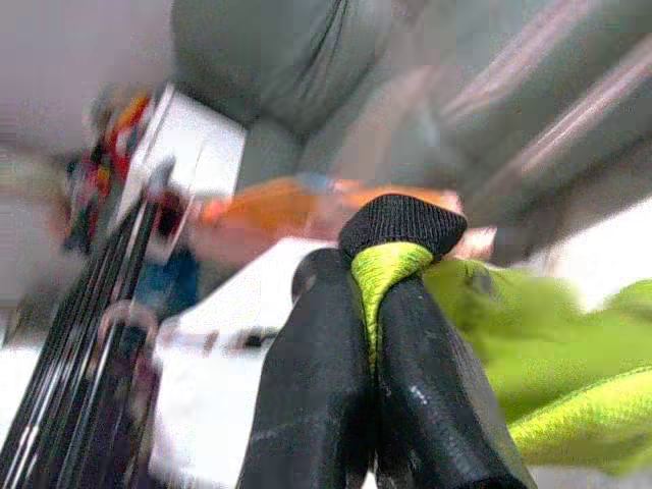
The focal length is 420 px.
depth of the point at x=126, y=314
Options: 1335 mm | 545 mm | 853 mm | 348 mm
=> 545 mm
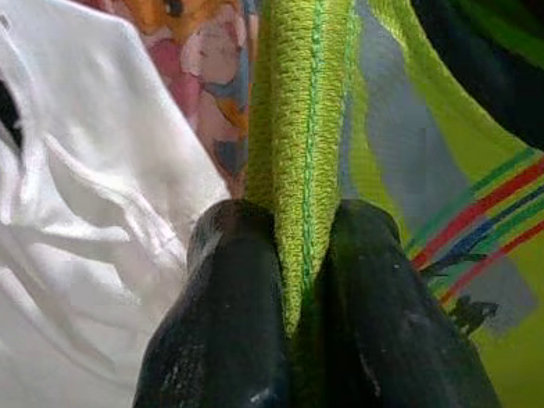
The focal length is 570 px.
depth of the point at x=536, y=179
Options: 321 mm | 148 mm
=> 148 mm
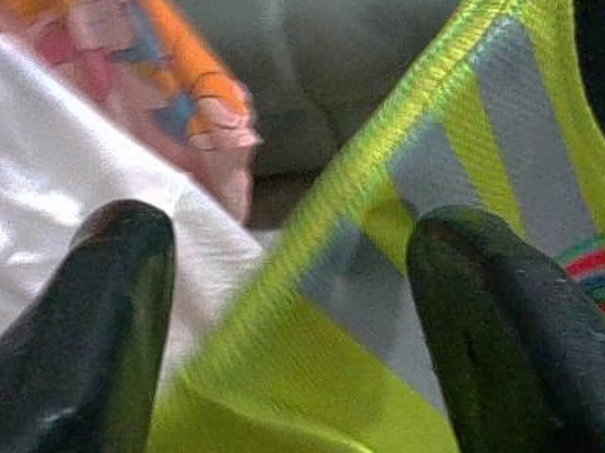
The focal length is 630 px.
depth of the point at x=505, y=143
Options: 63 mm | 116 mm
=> 116 mm
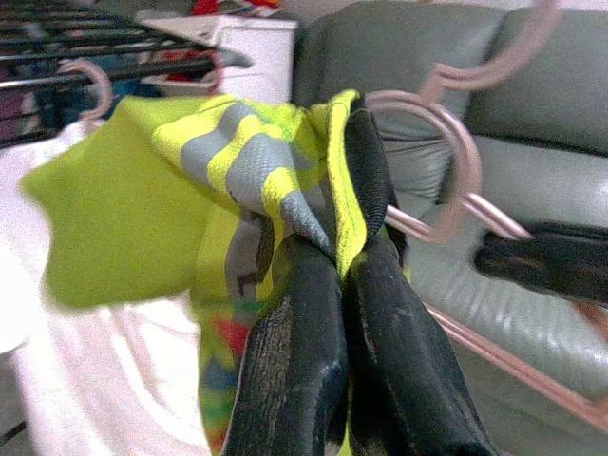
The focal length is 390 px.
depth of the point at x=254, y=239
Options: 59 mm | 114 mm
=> 114 mm
